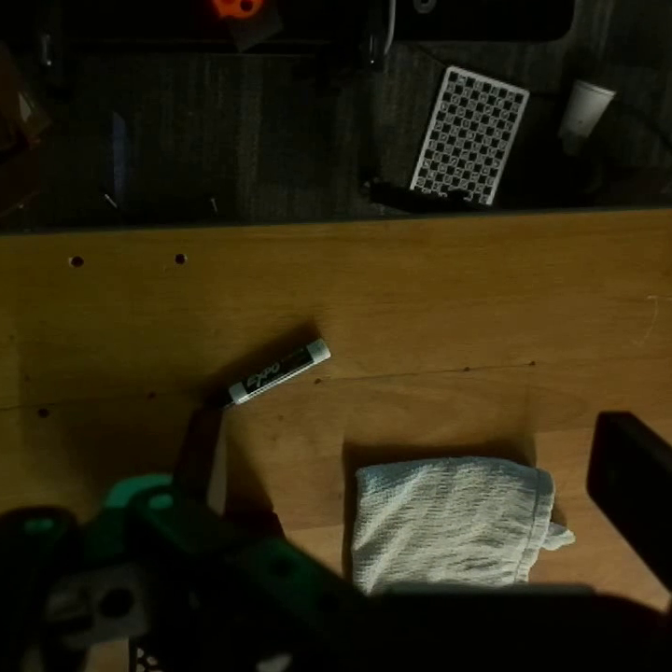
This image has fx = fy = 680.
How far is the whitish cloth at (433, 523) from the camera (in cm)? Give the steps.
Physical span ≈ 19.3 cm
Edge pixels: (355, 527), (550, 518)
Span in pixels = sqrt((550 - 355)^2 + (527 - 518)^2) = 195 px
Distance = focal length * physical span / span in pixels = 680 * 19.3 / 195 = 67.3 cm
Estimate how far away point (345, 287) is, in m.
0.592
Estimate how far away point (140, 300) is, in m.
0.559
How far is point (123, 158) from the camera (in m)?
1.366
